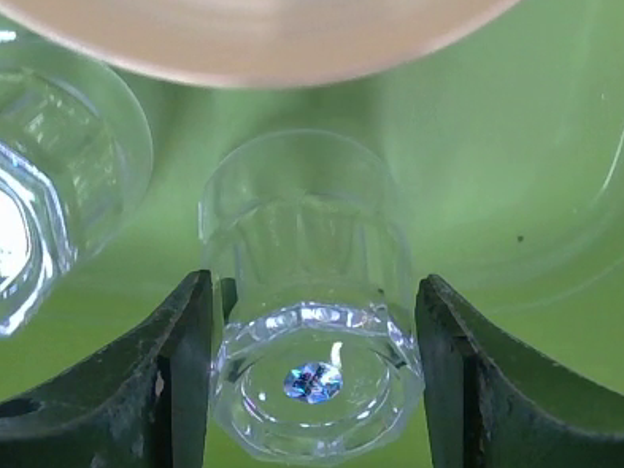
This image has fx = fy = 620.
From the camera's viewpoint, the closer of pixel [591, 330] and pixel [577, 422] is pixel [577, 422].
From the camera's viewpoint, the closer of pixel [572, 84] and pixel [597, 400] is pixel [597, 400].
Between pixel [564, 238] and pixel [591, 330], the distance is four centimetres.
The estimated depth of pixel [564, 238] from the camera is twenty-two centimetres.
